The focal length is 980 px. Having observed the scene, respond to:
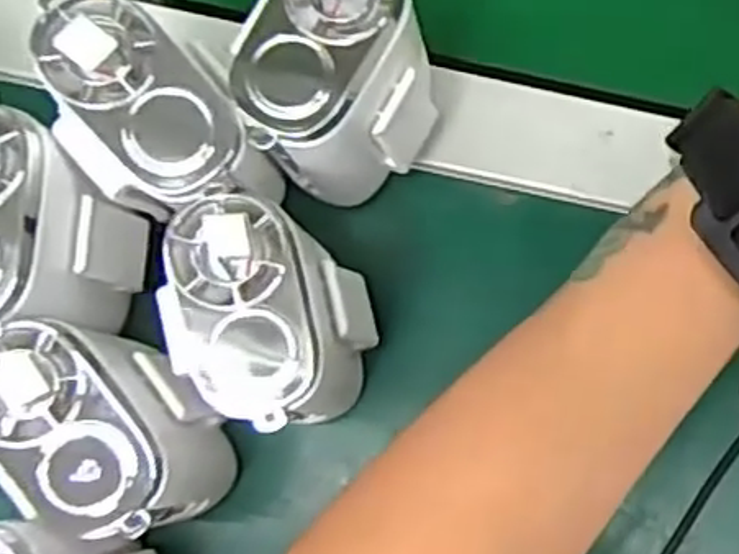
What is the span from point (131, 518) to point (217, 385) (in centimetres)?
4.5

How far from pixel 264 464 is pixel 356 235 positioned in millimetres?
95

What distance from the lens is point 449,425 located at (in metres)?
0.28

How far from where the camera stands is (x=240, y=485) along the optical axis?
383 mm

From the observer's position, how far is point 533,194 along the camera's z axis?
38.6 cm

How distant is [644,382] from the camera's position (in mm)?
258

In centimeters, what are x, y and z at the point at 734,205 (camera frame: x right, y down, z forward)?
(8.8, -1.7, 22.2)

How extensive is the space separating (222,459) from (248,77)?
0.14 meters

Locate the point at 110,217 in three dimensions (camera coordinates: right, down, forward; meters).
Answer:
(-0.080, -0.019, 0.355)

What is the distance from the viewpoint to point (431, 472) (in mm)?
273

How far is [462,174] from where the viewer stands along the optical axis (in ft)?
1.25

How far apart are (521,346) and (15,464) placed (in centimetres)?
15.2

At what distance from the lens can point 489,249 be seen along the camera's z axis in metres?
0.39

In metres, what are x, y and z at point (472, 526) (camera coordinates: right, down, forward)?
(0.030, 0.069, 0.268)

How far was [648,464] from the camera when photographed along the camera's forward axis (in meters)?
0.28

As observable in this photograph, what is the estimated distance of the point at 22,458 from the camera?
31.1cm

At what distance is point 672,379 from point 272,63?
0.16 meters
